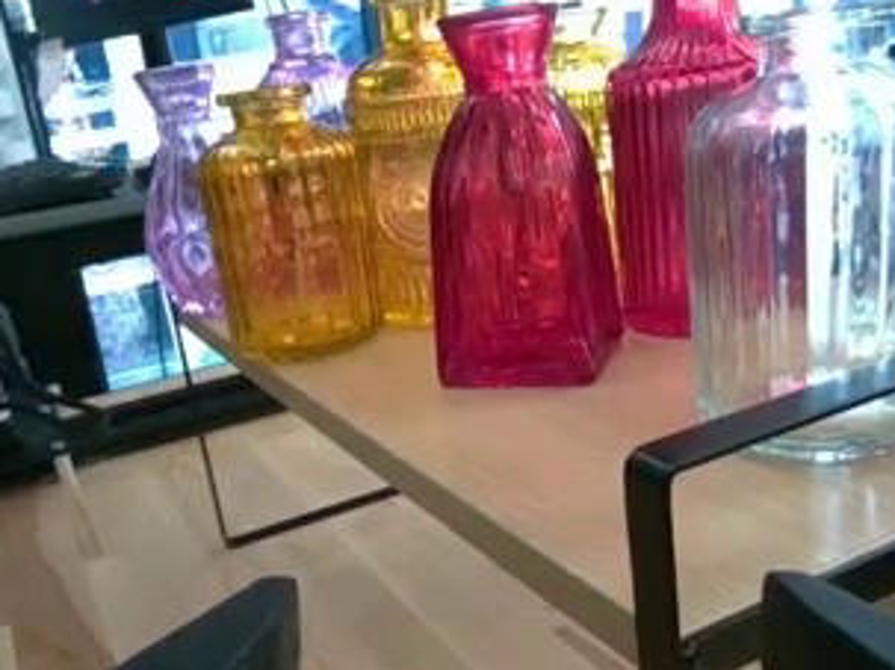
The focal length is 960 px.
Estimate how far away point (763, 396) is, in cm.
22.6
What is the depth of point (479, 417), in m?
0.283
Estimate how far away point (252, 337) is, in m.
0.367
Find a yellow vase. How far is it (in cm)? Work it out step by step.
Location: (285, 202)
Edge pixels: (264, 91), (313, 355)
Size in the image = sqrt((313 - 264)^2 + (355 - 91)^2) = 269 px
Actual size: about 9.7 cm
Distance from the camera = focal length * actual size / size in the image = 960 * 9.7 / 269 = 34.6 cm
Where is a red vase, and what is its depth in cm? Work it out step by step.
Location: (527, 329)
Edge pixels: (514, 7), (529, 385)
Size in the image = sqrt((529 - 514)^2 + (385 - 7)^2) = 378 px
Actual size: about 11.0 cm
Distance from the camera = focal length * actual size / size in the image = 960 * 11.0 / 378 = 27.9 cm
